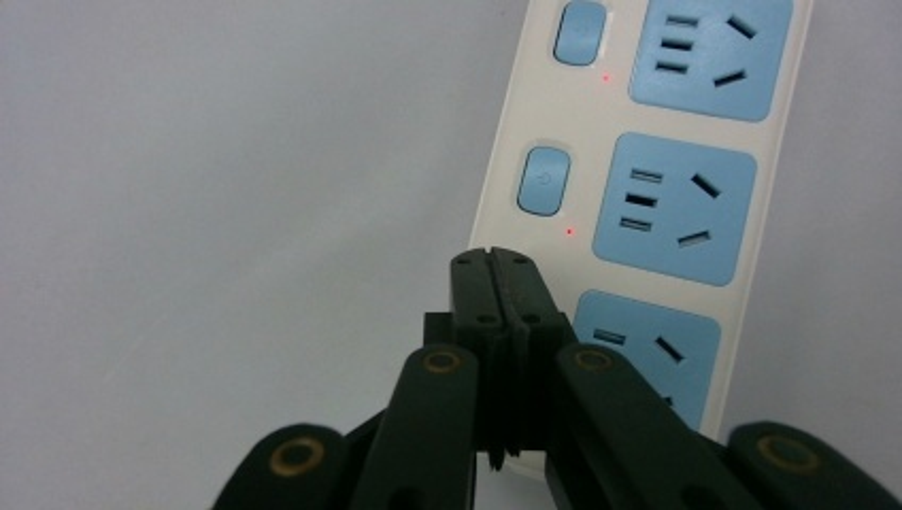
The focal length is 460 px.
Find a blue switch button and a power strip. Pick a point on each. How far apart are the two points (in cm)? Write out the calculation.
Blue switch button: at (545, 171), depth ~ 12.4 cm
Power strip: at (635, 164), depth ~ 11.9 cm
Gap across the image ~ 2.2 cm
Depth gap = 12.4 - 11.9 = 0.5 cm
Distance = sqrt(gap across the image**2 + depth gap**2) = sqrt(2.2**2 + 0.5**2) = 2.3 cm
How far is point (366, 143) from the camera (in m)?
0.166
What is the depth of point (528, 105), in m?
0.127
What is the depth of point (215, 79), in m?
0.181
